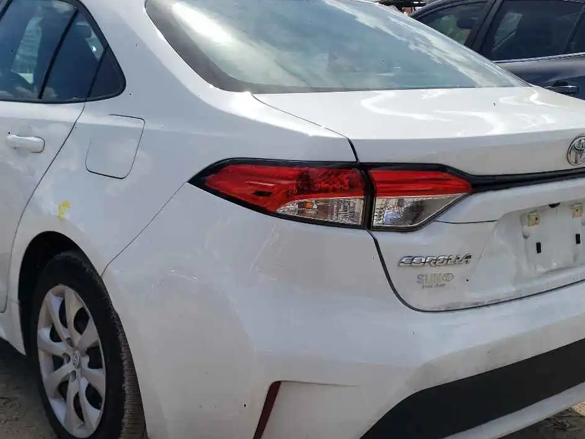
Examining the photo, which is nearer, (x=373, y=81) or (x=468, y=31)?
(x=373, y=81)

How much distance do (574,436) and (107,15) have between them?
7.33 ft

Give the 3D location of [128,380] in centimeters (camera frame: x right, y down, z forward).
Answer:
(-48, 47, 227)

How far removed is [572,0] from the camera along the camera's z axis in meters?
5.06

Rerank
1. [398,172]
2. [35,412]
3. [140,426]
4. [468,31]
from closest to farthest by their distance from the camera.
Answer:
[398,172]
[140,426]
[35,412]
[468,31]

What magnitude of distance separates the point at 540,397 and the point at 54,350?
1539 mm

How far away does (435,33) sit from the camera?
10.7 ft

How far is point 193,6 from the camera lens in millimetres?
2675

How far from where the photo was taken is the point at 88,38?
2.69m

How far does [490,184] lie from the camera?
2.07 meters

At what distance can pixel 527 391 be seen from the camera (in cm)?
220

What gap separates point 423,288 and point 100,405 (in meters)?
1.15

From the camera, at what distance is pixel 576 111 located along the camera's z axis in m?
2.52

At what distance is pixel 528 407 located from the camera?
7.40ft

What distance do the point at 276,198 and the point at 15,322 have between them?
1397mm

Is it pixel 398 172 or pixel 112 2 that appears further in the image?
pixel 112 2

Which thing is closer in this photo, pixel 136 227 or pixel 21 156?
pixel 136 227

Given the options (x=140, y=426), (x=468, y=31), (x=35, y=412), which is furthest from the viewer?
(x=468, y=31)

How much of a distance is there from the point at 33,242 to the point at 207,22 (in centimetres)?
94

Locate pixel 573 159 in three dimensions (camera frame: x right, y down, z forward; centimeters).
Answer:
(77, -16, 229)

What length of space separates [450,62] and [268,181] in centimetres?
124

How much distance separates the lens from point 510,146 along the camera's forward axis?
2100mm

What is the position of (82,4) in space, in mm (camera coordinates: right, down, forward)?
(-752, -768, 2794)
